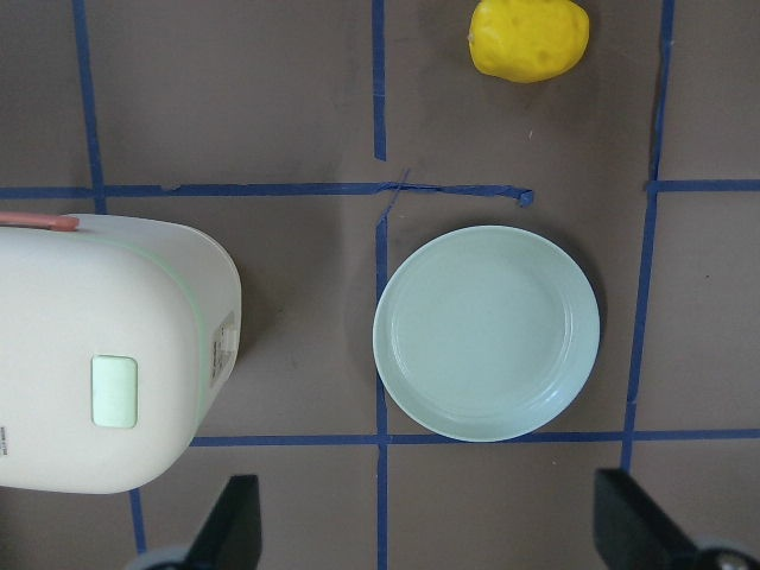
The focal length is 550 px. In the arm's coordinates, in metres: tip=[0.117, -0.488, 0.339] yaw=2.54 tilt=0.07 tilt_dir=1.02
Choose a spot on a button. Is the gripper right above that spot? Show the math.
Button: at (114, 373)
Spot straight below the gripper: (396, 291)
Error right in the image ≈ -0.168 m
Error up in the image ≈ -0.016 m
Image right, in the arm's axes = (cos(yaw), sin(yaw)) = (cos(2.54), sin(2.54)) = (-0.824, 0.566)
Image up, in the arm's axes = (-sin(yaw), cos(yaw)) = (-0.566, -0.824)
Move = error right × image right + error up × image up = -0.168 × (-0.824, 0.566) + (-0.016) × (-0.566, -0.824) = (0.147, -0.082) m
Target = tip + move = (0.117, -0.488) + (0.147, -0.082) = (0.264, -0.570) m
Length of the move = √(0.147² + (-0.082)²) = 0.168 m
Lined up (within 0.02 m)? 0.168 ≥ 0.02, so no
